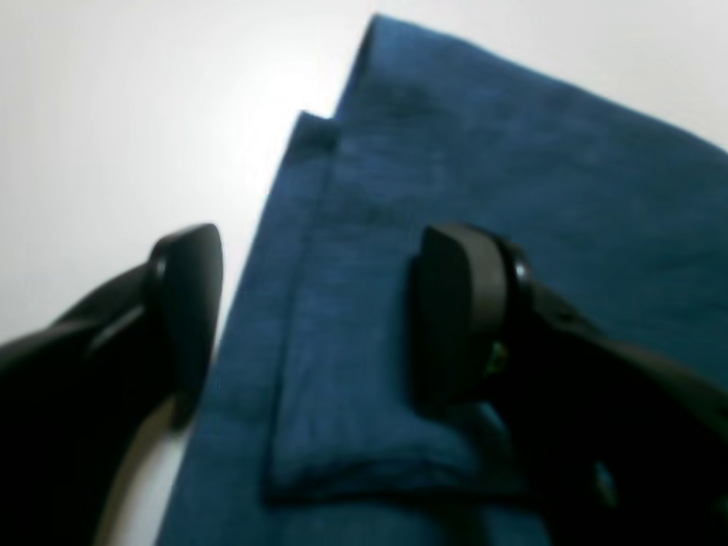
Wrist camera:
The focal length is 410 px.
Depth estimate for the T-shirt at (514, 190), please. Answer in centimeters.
about 15.1 centimeters
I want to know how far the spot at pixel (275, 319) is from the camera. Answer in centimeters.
about 10.7 centimeters
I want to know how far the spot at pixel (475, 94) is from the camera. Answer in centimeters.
about 15.2 centimeters
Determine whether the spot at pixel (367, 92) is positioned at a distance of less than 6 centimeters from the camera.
nope
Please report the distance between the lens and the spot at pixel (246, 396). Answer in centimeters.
about 9.9 centimeters
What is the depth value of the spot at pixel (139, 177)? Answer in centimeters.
about 12.2 centimeters
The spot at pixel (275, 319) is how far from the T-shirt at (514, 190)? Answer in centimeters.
about 9.7 centimeters
